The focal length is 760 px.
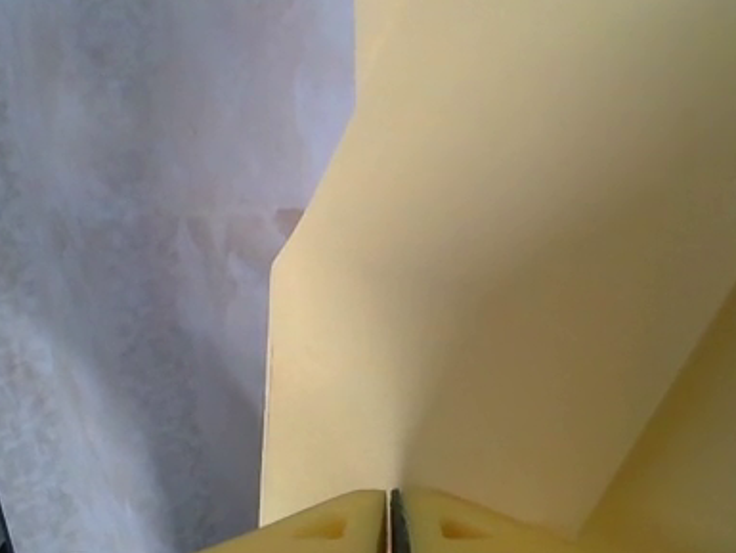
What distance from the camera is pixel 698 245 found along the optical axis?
70mm

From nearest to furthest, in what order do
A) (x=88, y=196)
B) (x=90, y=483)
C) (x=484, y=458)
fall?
(x=484, y=458) < (x=88, y=196) < (x=90, y=483)

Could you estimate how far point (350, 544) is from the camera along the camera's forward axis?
0.248 ft

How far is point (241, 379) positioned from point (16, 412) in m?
0.220

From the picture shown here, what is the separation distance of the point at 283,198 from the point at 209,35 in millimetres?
35

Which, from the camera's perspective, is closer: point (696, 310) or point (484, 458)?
point (696, 310)

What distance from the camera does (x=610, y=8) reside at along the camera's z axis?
0.232ft

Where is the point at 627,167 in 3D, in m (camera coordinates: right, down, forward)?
(0.026, -0.011, 0.073)

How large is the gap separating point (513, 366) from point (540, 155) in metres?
0.025

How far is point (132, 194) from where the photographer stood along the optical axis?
18.1 centimetres

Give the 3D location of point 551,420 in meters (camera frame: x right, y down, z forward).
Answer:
(0.021, 0.016, 0.086)

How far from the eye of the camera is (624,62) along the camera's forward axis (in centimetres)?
7.1

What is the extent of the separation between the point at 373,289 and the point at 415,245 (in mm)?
12

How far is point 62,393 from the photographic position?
0.882 ft

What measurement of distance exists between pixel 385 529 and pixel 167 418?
0.122 metres

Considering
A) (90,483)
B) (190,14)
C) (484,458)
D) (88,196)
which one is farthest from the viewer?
(90,483)

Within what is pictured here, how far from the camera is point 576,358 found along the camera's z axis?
0.269 ft

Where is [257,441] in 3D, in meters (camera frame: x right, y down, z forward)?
(-0.023, 0.034, 0.158)

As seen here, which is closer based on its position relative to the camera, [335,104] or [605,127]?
[605,127]

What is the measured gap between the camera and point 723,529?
7.6 centimetres

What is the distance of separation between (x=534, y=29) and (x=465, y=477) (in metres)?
0.056

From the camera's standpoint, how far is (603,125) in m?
0.074

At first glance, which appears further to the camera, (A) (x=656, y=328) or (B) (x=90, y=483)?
(B) (x=90, y=483)
